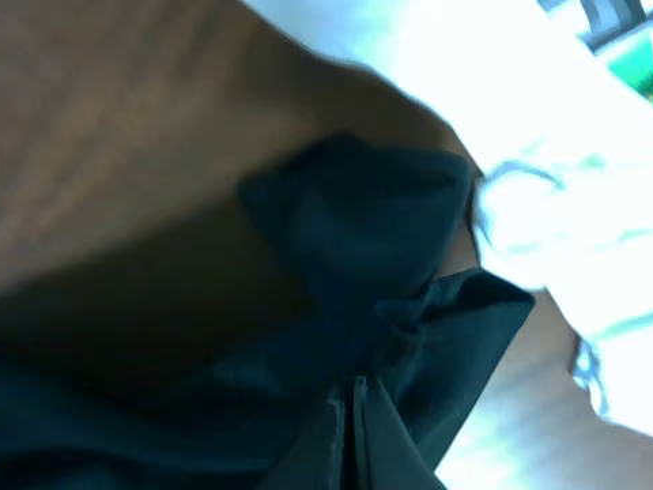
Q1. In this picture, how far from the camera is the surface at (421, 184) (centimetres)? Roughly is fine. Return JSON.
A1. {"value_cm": 21}

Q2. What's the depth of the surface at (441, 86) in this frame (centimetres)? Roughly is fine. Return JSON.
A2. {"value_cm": 21}

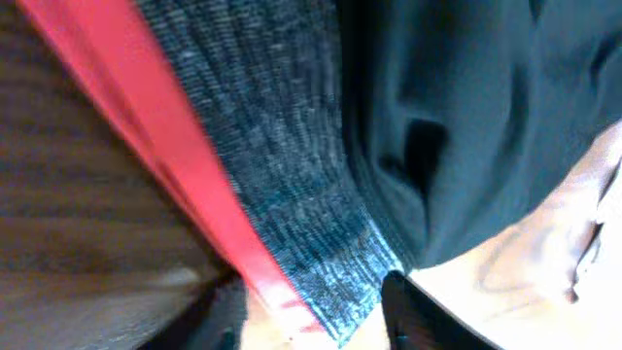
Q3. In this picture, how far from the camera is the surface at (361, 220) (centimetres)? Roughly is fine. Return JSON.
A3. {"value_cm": 12}

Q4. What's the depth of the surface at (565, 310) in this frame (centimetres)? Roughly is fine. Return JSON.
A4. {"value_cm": 40}

